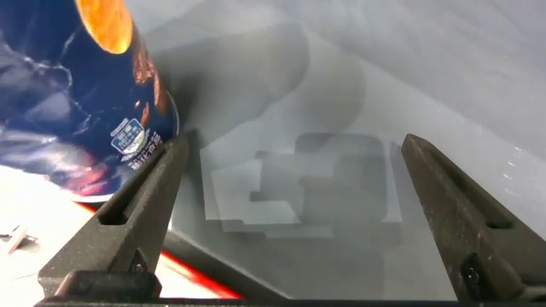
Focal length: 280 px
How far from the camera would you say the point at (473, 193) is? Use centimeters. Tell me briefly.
From the lens, the point at (473, 193) is about 8.5 cm away.
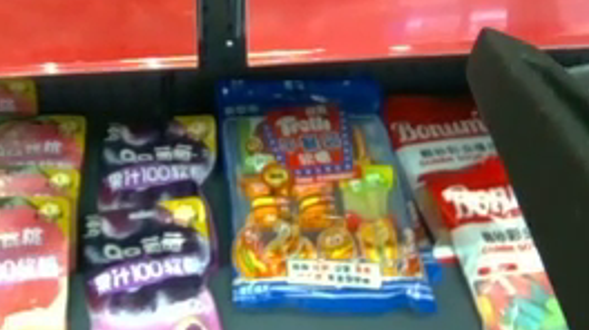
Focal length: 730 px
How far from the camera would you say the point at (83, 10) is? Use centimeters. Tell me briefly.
From the lens, the point at (83, 10) is about 25.2 cm away.
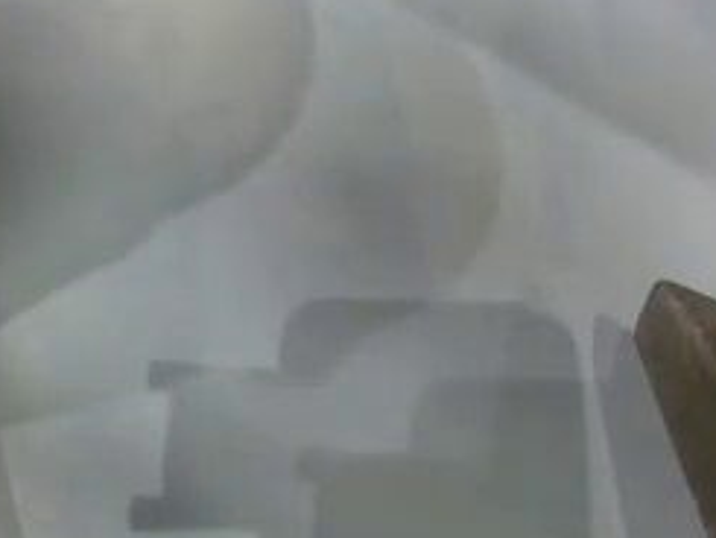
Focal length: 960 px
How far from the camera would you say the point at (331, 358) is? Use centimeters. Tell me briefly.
From the lens, the point at (331, 358) is about 14.4 cm away.
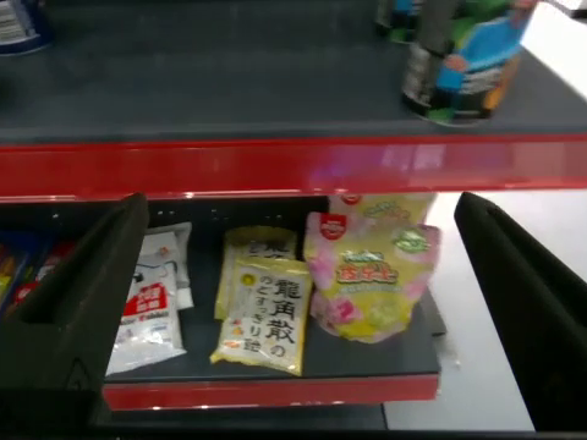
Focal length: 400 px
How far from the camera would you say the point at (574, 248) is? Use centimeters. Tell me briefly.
From the lens, the point at (574, 248) is about 157.0 cm away.
